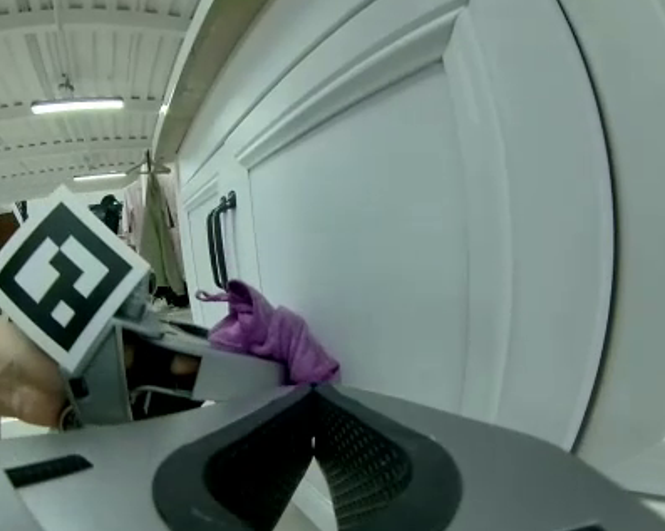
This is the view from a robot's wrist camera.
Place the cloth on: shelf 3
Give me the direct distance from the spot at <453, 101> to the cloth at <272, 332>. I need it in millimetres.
162
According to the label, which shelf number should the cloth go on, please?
Shelf 3
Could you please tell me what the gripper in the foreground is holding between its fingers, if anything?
Nothing visible between its fingers.
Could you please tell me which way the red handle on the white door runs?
The handle is black, not red; it runs roughly vertically.
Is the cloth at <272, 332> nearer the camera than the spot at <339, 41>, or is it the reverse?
spot at <339, 41>
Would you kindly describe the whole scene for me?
A gripper is in front of white panelled cabinet doors, one of which has a dark handle. A purple cloth is beside a second grey device that carries a black-and-white square marker, with part of a person's skin visible at the left. In the background, clothes hang beneath a white ceiling with bright tube lights.
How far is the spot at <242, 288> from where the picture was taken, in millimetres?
176
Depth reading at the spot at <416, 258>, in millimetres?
114
